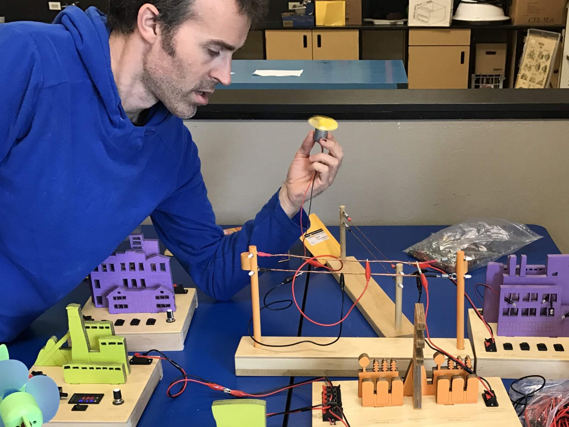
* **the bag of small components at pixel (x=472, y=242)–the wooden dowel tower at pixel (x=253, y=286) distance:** 53 cm.
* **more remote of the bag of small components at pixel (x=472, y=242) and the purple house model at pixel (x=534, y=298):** The bag of small components.
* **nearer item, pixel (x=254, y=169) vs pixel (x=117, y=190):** Pixel (x=117, y=190).
